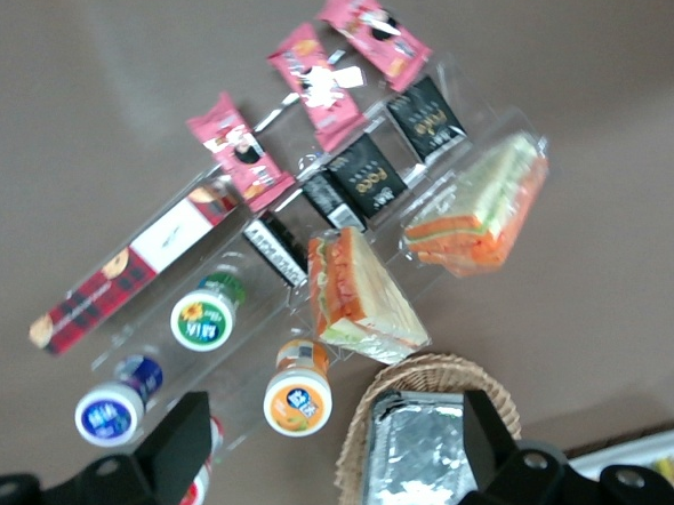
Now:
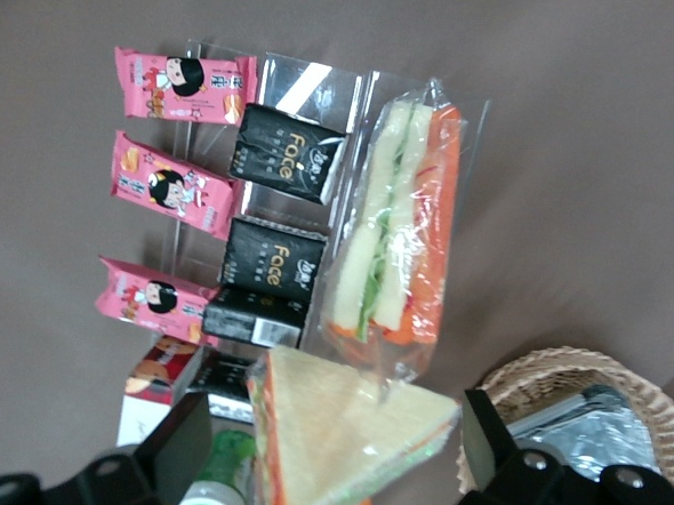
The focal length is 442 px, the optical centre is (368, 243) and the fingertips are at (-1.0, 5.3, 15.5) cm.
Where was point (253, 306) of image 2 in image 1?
[341, 195]
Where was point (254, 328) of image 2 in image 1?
[336, 208]
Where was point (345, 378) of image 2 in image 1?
[385, 274]
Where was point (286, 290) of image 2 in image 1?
[362, 200]
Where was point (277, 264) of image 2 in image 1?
[371, 179]
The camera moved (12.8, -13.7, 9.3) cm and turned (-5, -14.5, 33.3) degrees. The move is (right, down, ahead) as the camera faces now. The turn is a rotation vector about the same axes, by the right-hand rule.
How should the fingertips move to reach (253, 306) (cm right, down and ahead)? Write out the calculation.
In image 1: (341, 195)
Lens distortion: small
Corrected for the turn = (341, 195) rotated by (5, 14.5, -33.3) degrees = (414, 148)
Shift in x = 414 - 253 = 161 px
Pixels from centre = 414 - 368 = 46 px
Depth = (focal length * move right - pixels from centre * move ahead) / shift = (442 * 12.8 - 46 * 9.3) / 161 = (5657.6 - 427.8) / 161 = 5229.8 / 161 = 32.5 cm
Right of the camera = (x - centre x) * depth / focal length = (253 - 368) * 32.5 / 442 = -8.5 cm
Down from the camera = (y - centre y) * depth / focal length = (306 - 243) * 32.5 / 442 = 4.6 cm
From the fingertips = (right, down, depth) - fingertips = (-8.5, 4.6, 32.5) - (-1.0, 5.3, 15.5) = (-7.5, -0.7, 17.0) cm
If I closed now, would that point be between the fingertips? no
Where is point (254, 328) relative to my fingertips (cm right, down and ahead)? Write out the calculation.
In image 1: (336, 208)
Lens distortion: small
Corrected for the turn = (336, 208) rotated by (5, 14.5, -33.3) degrees = (417, 162)
Shift in y = 162 - 328 = -166 px
Pixels from centre = 162 - 243 = -81 px
Depth = (focal length * move down - pixels from centre * move ahead) / shift = (442 * (-13.7) - (-81) * 9.3) / (-166) = (-6055.4 - (-753.3)) / (-166) = -5302.1 / (-166) = 31.9 cm
Right of the camera = (x - centre x) * depth / focal length = (254 - 368) * 31.9 / 442 = -8.2 cm
Down from the camera = (y - centre y) * depth / focal length = (328 - 243) * 31.9 / 442 = 6.1 cm
From the fingertips = (right, down, depth) - fingertips = (-8.2, 6.1, 31.9) - (-1.0, 5.3, 15.5) = (-7.2, 0.8, 16.4) cm
If I closed now, would that point be between the fingertips? no
